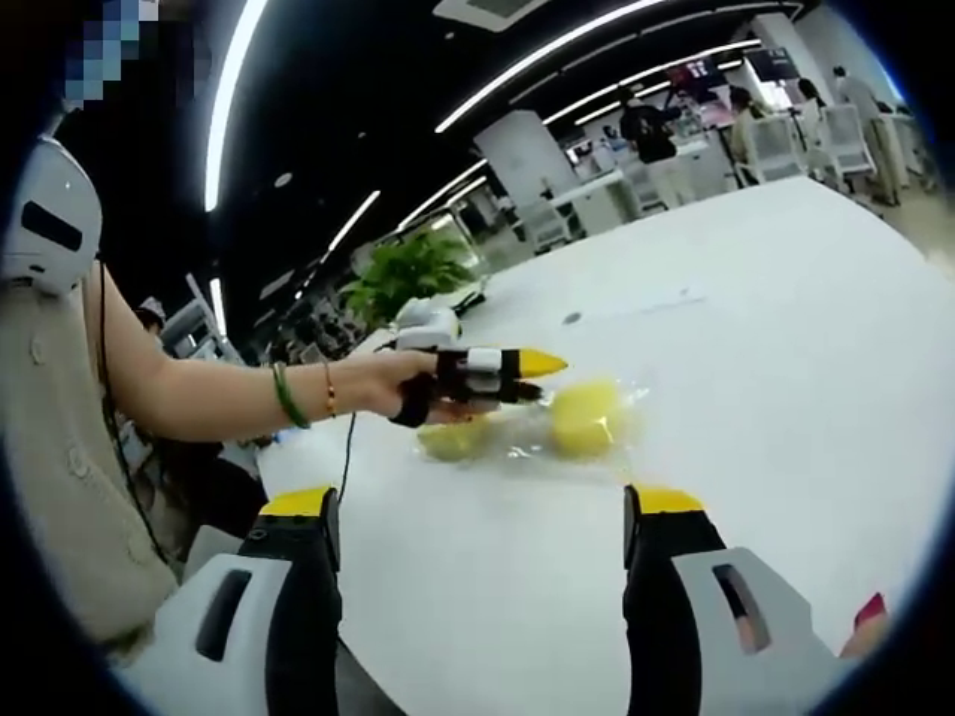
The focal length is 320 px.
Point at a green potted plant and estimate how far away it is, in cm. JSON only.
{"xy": [420, 267], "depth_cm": 80.4}
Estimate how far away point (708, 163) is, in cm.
183.6
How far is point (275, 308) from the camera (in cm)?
511.2
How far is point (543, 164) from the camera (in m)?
4.876
